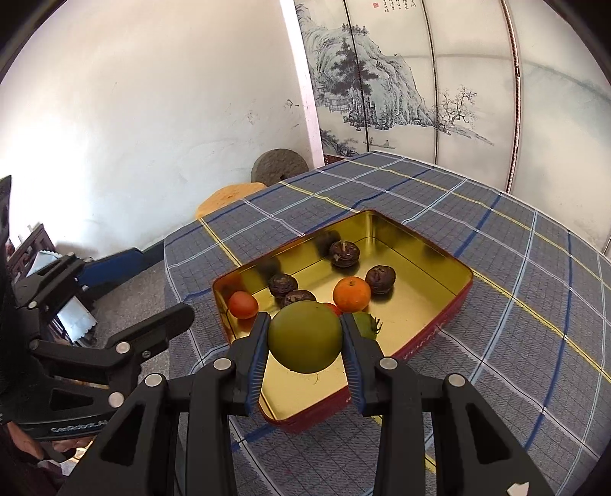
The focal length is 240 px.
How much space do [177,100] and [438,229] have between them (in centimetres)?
160.9

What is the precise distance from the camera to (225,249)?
385 millimetres

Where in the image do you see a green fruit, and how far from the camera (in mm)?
(304, 336), 101 mm

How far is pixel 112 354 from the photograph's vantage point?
0.237ft

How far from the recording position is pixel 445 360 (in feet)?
0.594

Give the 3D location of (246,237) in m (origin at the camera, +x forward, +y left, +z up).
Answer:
(0.406, 0.101, 0.039)

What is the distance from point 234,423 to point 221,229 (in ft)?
1.171

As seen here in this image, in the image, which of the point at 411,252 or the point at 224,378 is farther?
the point at 411,252

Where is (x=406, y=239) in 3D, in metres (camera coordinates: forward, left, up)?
(0.277, -0.130, 0.025)

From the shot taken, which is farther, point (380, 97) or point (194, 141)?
point (194, 141)

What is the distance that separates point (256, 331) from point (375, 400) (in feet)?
0.193

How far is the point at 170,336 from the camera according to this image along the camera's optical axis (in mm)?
109

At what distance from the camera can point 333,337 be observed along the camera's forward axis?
0.103m

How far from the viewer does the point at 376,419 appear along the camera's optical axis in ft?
0.515

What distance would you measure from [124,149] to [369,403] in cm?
171.3

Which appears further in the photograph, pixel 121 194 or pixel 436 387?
pixel 121 194

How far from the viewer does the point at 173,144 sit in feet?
4.070

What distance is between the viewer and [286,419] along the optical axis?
0.428 feet
